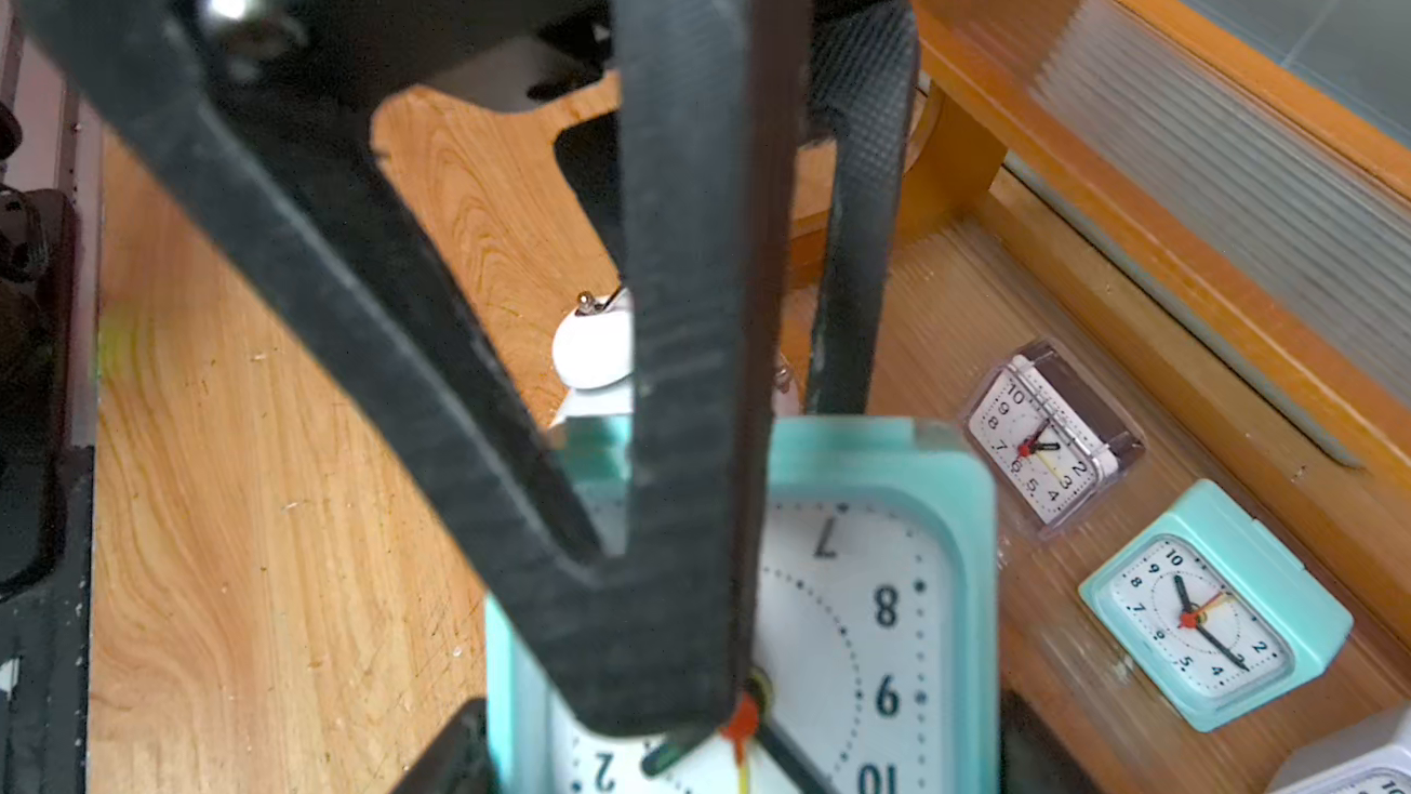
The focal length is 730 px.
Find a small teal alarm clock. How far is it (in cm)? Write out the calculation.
Position in the image: (1207, 596)
Endpoints: (1148, 675), (1289, 550)
Size in the image = √((1289 - 1148)² + (675 - 550)²) = 188 px
Physical size ≈ 6.6 cm
Depth = focal length · physical size / size in the image = 730 · 6.6 / 188 = 25.6 cm
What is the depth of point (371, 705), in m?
0.251
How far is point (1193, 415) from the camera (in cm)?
37.1
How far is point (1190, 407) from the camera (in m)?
0.372
